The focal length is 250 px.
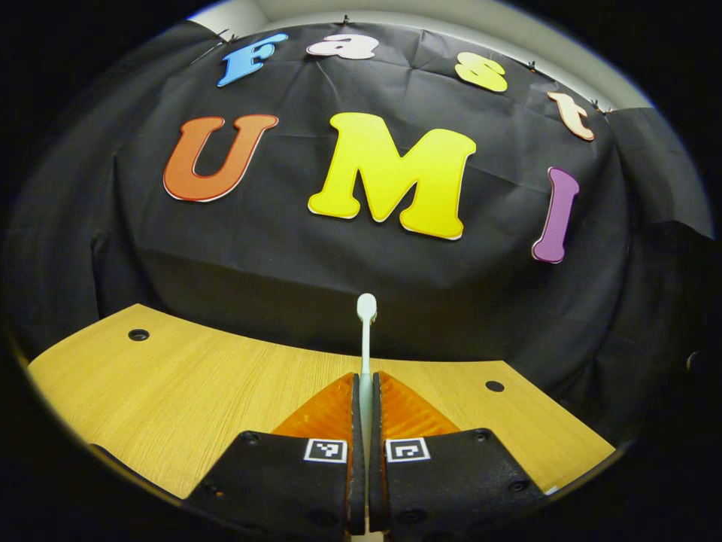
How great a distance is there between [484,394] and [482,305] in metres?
0.242

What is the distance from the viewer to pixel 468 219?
50.3 cm

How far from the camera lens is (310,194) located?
1.581ft

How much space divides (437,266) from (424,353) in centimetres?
23.9

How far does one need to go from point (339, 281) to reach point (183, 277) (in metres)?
0.374

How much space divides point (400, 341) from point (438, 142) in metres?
0.533

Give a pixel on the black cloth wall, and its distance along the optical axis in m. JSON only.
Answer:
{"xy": [371, 255], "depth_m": 0.503}

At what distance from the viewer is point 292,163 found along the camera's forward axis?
1.548ft

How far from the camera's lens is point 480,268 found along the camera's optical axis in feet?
1.690

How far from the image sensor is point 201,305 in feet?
1.531

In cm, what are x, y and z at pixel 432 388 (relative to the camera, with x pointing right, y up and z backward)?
(13.8, -26.1, -40.7)

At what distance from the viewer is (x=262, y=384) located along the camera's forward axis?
33.4 centimetres

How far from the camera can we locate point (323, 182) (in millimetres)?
482

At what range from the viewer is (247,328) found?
0.486m

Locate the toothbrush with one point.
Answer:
[365,331]

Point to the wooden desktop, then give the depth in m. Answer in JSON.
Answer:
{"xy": [204, 391], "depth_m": 0.268}

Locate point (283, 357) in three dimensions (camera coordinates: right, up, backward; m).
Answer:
(-0.156, -0.194, -0.431)
